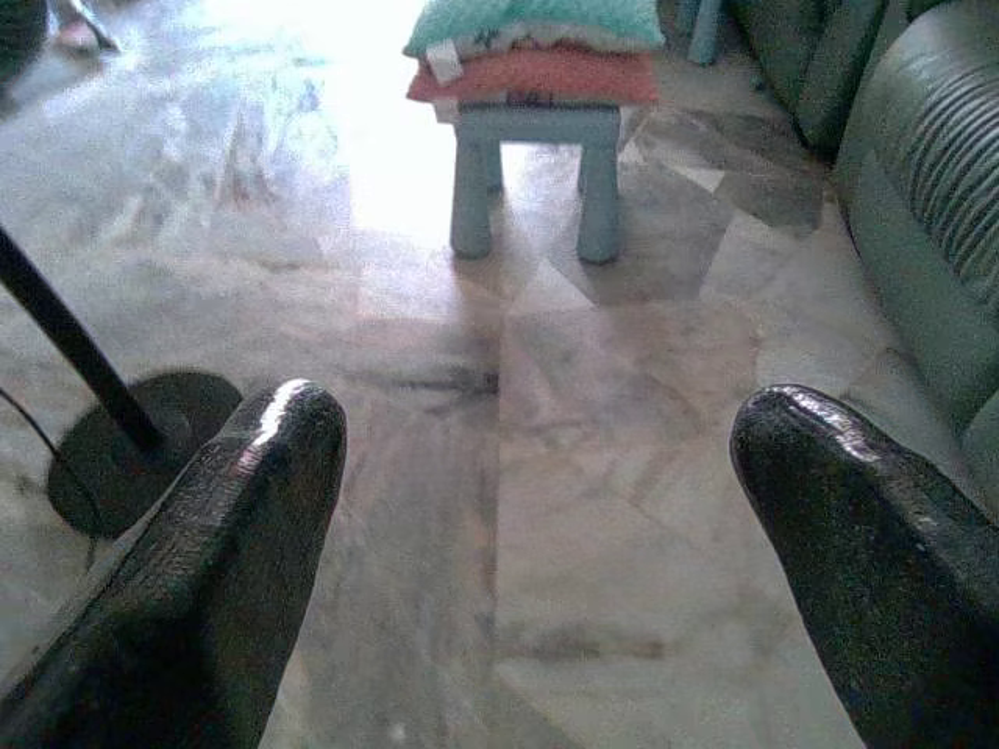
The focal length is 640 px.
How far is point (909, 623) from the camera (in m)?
0.065
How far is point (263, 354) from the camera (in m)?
1.147
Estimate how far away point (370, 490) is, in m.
0.953
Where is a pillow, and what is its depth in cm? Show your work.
Location: (539, 74)
Edge pixels: (417, 74), (655, 78)
Size in the image = √((655 - 417)² + (78 - 74)²) = 238 px
Real size ≈ 40.2 cm
Depth = focal length · real size / size in the image = 640 · 40.2 / 238 = 108.1 cm
